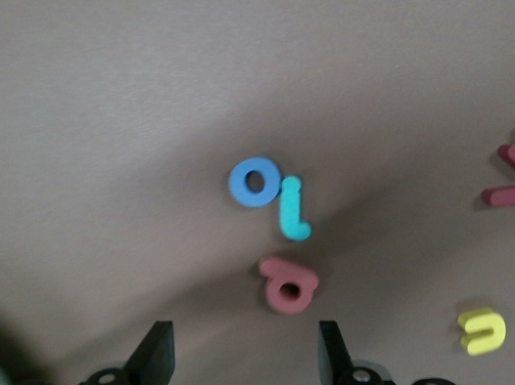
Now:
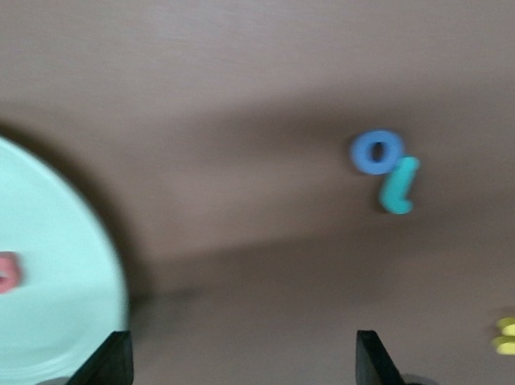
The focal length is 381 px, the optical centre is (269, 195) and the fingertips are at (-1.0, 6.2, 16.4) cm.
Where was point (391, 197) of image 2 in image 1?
[289, 224]
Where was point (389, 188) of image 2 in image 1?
[283, 214]
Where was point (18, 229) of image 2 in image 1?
out of view
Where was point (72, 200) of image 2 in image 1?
out of view
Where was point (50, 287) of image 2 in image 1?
out of view
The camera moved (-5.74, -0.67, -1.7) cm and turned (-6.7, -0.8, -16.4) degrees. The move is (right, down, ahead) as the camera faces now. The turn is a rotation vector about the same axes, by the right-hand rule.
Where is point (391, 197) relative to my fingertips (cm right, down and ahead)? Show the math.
Match in image 1: (289, 224)
Lens distortion: small
Without the rotation = (289, 224) rotated by (6.7, 0.8, 16.4) degrees = (292, 185)
Shift in x = 292 − 391 = -99 px
Pixels from centre = 292 − 269 = 23 px
Depth = (focal length × move right − pixels from centre × move ahead) / shift = (381 × (-5.74) − 23 × (-1.7)) / (-99) = (-2186.94 − (-39.1)) / (-99) = -2147.84 / (-99) = 21.7 cm
Right of the camera = (x − centre x) × depth / focal length = (391 − 269) × 21.7 / 381 = 6.9 cm
Down from the camera = (y − centre y) × depth / focal length = (197 − 195) × 21.7 / 381 = 0.1 cm
From the fingertips = (right, down, depth) − fingertips = (6.9, 0.1, 21.7) − (-1.0, 6.2, 16.4) = (7.9, -6.1, 5.3) cm
Between the fingers? no
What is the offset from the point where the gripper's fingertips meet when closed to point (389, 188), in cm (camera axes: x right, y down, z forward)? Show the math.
Match in image 1: (283, 214)
Lens distortion: small
Without the rotation = (283, 214) rotated by (6.7, 0.8, 16.4) degrees = (289, 174)
Shift in x = 289 − 389 = -100 px
Pixels from centre = 289 − 269 = 20 px
Depth = (focal length × move right − pixels from centre × move ahead) / shift = (381 × (-5.74) − 20 × (-1.7)) / (-100) = (-2186.94 − (-34)) / (-100) = -2152.94 / (-100) = 21.5 cm
Right of the camera = (x − centre x) × depth / focal length = (389 − 269) × 21.5 / 381 = 6.8 cm
Down from the camera = (y − centre y) × depth / focal length = (188 − 195) × 21.5 / 381 = -0.4 cm
From the fingertips = (right, down, depth) − fingertips = (6.8, -0.4, 21.5) − (-1.0, 6.2, 16.4) = (7.8, -6.6, 5.1) cm
Between the fingers? no
